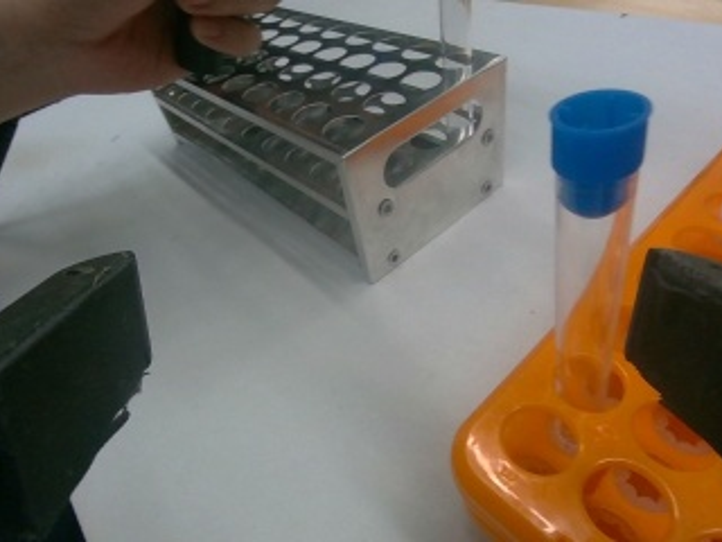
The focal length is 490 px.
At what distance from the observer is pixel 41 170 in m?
0.401

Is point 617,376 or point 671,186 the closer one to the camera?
point 617,376

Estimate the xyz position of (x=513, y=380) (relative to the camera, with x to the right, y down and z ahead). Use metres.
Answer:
(0.043, 0.031, 0.139)

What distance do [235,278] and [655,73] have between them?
0.307m

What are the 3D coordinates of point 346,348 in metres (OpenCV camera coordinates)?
(-0.007, 0.035, 0.218)

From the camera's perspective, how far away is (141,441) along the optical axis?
20.4 centimetres

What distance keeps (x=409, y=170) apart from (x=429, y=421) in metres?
0.110

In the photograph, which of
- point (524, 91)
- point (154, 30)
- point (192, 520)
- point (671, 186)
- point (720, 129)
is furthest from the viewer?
point (524, 91)

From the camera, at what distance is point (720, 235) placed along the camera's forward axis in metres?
0.162

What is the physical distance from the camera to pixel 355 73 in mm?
243

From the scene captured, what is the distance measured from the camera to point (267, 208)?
0.304 m

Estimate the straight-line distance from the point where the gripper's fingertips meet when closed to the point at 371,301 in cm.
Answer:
12.4

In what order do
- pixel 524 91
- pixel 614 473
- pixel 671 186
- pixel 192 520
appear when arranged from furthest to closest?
pixel 524 91
pixel 671 186
pixel 192 520
pixel 614 473

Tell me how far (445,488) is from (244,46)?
0.203 metres

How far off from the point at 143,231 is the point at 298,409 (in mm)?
180

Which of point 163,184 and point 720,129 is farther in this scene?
point 163,184

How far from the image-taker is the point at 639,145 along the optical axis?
84 mm

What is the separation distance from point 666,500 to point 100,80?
257 mm

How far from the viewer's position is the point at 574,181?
9.1 centimetres

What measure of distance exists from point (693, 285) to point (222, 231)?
0.262 m

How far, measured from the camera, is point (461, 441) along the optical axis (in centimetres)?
13.0

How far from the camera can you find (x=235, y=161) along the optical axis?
1.007 ft

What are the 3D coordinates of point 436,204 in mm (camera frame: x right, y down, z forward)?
(38, -33, 246)

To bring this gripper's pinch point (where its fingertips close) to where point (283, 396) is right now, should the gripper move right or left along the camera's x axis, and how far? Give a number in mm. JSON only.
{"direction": "left", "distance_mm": 39}

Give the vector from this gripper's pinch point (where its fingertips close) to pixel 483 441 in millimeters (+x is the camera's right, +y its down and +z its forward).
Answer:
(25, 38, 16)

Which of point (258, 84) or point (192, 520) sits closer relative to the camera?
point (192, 520)

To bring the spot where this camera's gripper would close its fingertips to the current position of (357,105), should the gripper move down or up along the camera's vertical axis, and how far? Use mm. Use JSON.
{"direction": "up", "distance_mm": 81}
